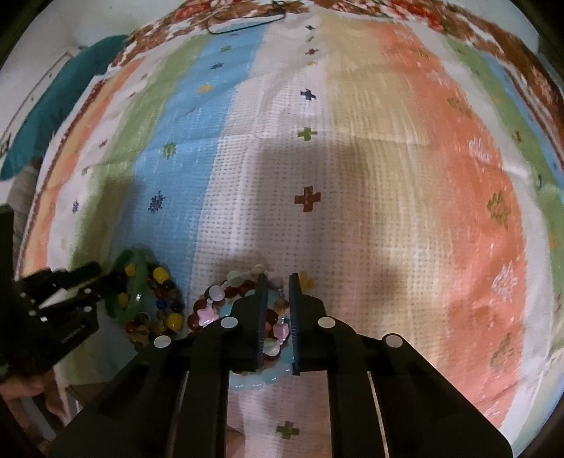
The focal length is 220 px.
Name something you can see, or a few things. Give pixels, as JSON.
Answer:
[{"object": "bangle", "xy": [140, 267]}, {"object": "black cord", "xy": [243, 25]}]

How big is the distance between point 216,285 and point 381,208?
0.422 ft

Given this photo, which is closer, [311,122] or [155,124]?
[311,122]

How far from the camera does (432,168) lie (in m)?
0.146

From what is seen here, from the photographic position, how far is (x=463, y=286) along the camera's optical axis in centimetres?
11.8

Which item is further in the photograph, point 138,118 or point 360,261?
point 138,118

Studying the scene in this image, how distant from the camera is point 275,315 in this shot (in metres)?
0.127

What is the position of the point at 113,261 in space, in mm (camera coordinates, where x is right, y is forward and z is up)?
(-172, 172, -32)

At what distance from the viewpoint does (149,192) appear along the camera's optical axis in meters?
0.188

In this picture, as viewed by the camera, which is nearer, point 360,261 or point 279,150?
point 360,261

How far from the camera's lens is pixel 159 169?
19.3 centimetres

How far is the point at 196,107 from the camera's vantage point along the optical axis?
0.215 meters

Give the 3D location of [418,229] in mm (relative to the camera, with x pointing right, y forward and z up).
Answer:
(99, 135, 0)

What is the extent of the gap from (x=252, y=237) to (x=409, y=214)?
0.379 ft

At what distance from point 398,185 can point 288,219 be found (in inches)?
3.50

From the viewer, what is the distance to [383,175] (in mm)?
150

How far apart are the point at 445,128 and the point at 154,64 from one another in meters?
0.536

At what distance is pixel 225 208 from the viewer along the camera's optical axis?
164mm
